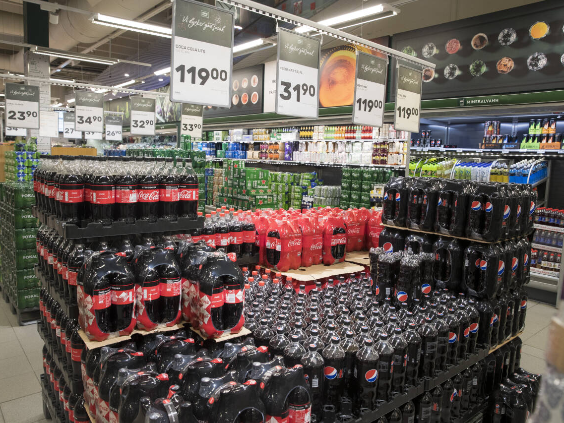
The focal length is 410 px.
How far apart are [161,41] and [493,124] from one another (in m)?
10.2

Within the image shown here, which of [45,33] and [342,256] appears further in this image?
[45,33]

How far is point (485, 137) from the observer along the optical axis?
680 cm

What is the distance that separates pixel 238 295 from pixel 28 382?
2.91m

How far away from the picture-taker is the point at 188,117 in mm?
8655

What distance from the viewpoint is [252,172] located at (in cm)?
786

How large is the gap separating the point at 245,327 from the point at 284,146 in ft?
25.6

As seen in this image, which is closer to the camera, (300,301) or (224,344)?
(224,344)

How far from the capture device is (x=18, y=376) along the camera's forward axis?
12.8 feet

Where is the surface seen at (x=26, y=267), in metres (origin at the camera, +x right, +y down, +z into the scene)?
(-3.08, 0.67, 4.91)

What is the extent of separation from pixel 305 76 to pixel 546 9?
4.16 m

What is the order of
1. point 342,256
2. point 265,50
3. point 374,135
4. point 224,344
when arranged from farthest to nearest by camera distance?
1. point 265,50
2. point 374,135
3. point 342,256
4. point 224,344

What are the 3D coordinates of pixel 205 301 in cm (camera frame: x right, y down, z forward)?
(-40, 47, 216)

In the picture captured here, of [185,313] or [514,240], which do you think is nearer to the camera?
[185,313]

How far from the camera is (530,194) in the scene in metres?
3.65

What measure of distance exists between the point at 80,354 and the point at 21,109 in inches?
333

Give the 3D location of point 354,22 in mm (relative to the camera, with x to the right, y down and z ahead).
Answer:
(1358, -3555, 7725)

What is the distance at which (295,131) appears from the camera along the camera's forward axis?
968 centimetres

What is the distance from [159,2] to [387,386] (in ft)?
29.3

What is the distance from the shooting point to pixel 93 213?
2.48 meters

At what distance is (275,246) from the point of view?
387cm

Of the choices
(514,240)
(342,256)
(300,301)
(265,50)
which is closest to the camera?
(300,301)

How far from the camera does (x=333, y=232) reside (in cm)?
419
